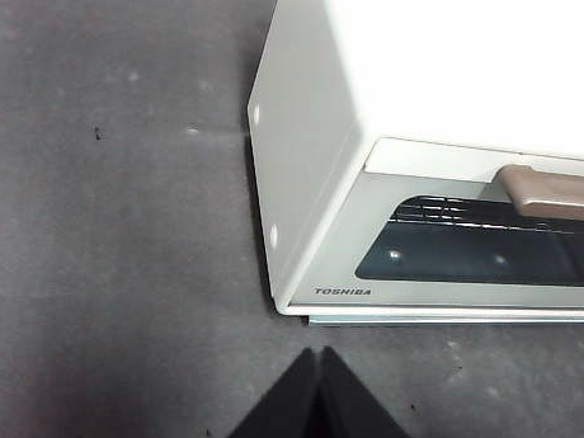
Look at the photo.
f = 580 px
Depth estimate for the cream-white toaster oven, please. Measure in centimetres. 28.6
Could you tell me how far to the left or right the cream-white toaster oven is from the fingers? Measure in centimetres. Positive means right. 8.0
The cream-white toaster oven: how far above or below the gripper axis, as the wrist camera sees it? Measure in centimetres. Use signs: + is up. 1.5
